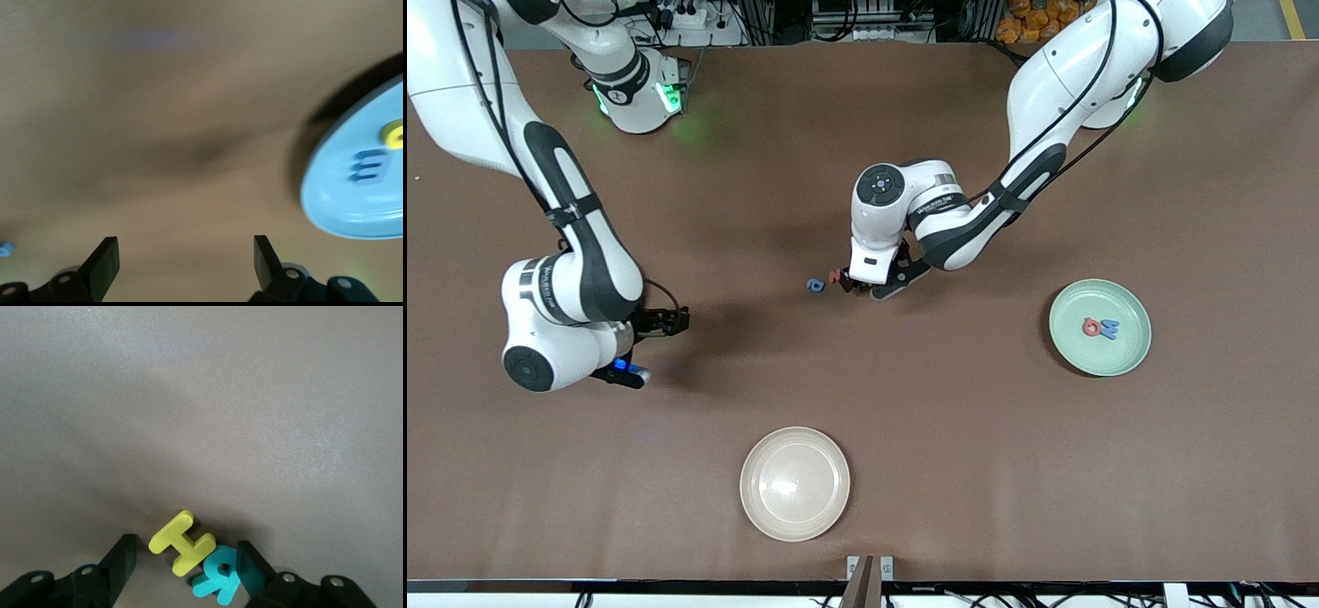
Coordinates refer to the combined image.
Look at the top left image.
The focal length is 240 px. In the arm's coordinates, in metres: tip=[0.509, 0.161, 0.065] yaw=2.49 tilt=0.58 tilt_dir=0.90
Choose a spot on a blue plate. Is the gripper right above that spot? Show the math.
Blue plate: at (352, 182)
Going straight down, the gripper lands at: (190, 170)
Offset right in the picture ≈ 0.148 m
Offset up in the picture ≈ -0.012 m
Picture right, in the arm's axes = (cos(yaw), sin(yaw)) = (cos(2.49), sin(2.49)) = (-0.795, 0.606)
Picture up, in the arm's axes = (-sin(yaw), cos(yaw)) = (-0.606, -0.795)
Move = offset right × picture right + offset up × picture up = 0.148 × (-0.795, 0.606) + (-0.012) × (-0.606, -0.795) = (-0.110, 0.099) m
Goal = tip + move = (0.509, 0.161) + (-0.110, 0.099) = (0.399, 0.260) m
Length of the move = √((-0.110)² + 0.099²) = 0.148 m
Lined up (within 0.02 m)? 0.148 ≥ 0.02, so no
